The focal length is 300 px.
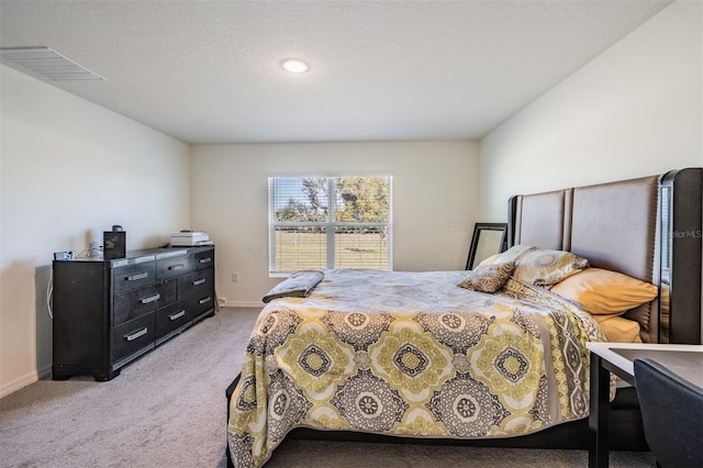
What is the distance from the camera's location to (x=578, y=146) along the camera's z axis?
7.21ft

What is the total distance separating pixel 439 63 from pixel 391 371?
6.53 ft

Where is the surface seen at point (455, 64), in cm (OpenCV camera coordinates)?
(72, -118, 208)

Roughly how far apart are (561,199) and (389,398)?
1.88m

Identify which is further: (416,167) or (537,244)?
(416,167)

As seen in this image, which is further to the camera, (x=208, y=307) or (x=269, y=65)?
(x=208, y=307)

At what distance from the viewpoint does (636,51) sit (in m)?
1.72

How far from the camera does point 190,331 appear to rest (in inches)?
133

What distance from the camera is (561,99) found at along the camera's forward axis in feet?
7.77

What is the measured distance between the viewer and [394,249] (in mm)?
4195

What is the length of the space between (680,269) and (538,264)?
0.65 metres

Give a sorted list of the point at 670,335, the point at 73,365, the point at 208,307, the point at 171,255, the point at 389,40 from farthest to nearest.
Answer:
the point at 208,307 > the point at 171,255 > the point at 73,365 > the point at 389,40 > the point at 670,335

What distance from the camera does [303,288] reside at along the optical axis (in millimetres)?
1955

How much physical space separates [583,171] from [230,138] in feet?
12.7

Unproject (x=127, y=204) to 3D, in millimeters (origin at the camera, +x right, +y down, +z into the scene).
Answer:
(-2437, -317, 3264)

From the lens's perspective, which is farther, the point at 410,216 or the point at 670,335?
the point at 410,216

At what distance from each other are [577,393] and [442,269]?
108 inches

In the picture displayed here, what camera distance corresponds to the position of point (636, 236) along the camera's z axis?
1562 mm

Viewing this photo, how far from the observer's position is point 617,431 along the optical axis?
1.45 m

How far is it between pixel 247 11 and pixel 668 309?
2.51 m

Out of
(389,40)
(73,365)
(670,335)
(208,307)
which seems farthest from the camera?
(208,307)

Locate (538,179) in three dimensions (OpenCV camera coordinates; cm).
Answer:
(169, -49, 270)

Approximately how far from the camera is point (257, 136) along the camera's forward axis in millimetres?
3891
